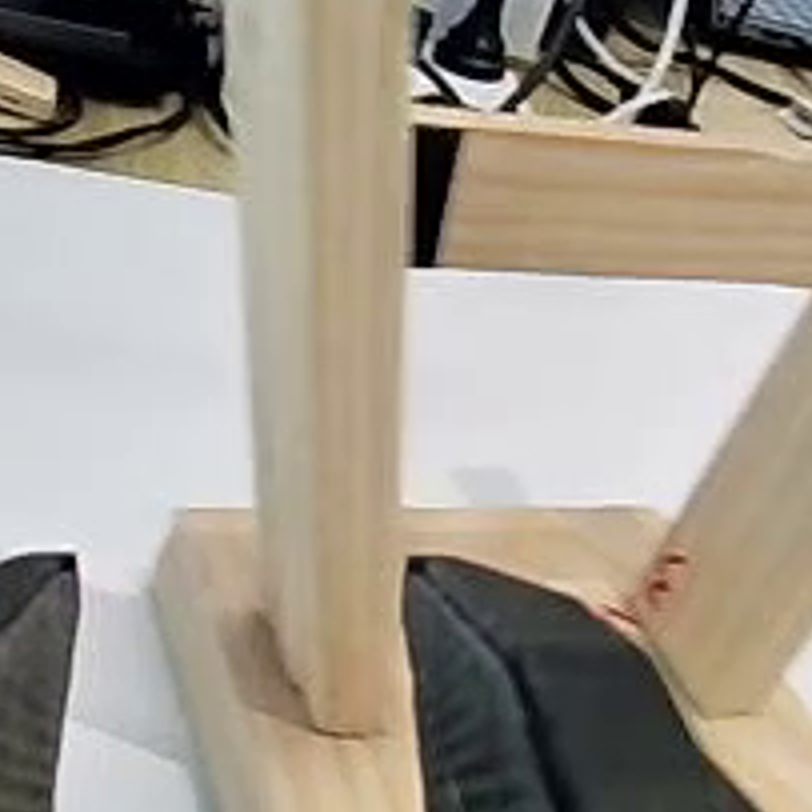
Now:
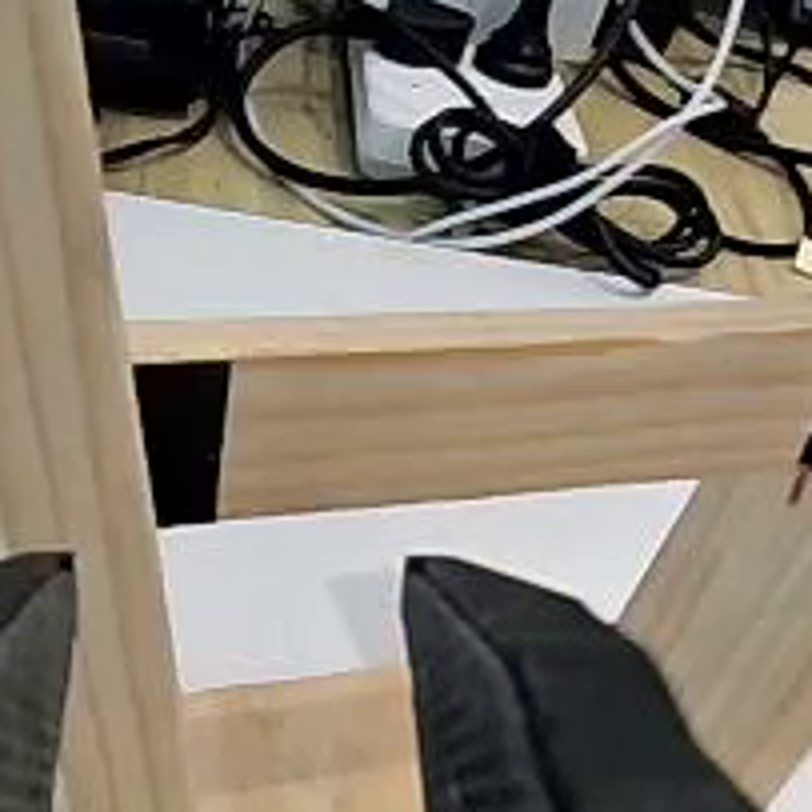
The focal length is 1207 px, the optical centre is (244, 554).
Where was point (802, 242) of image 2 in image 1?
hidden
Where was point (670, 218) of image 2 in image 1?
hidden
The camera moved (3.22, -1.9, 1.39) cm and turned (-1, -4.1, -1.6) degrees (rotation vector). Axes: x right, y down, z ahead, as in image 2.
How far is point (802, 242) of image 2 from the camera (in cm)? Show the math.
Same point in image 1: hidden, so can't triangulate
Depth ≈ 51.6 cm
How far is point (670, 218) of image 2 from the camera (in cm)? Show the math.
Same point in image 1: hidden, so can't triangulate
Depth ≈ 49.7 cm
